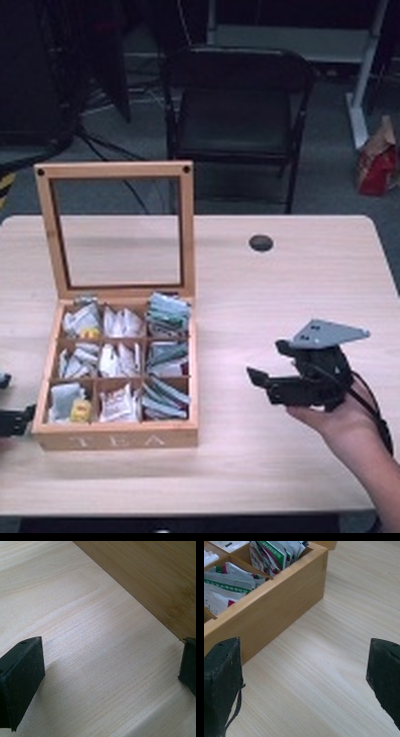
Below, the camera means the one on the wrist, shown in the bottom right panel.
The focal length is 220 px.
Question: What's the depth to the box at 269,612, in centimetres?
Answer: about 22.8 centimetres

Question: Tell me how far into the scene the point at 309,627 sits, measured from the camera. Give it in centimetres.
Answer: about 27.9 centimetres

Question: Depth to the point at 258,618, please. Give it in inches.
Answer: about 8.6 inches

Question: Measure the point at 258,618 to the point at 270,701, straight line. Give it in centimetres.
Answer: about 8.4 centimetres

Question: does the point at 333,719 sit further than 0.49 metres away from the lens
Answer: no

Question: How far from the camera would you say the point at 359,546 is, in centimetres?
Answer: about 39.6 centimetres

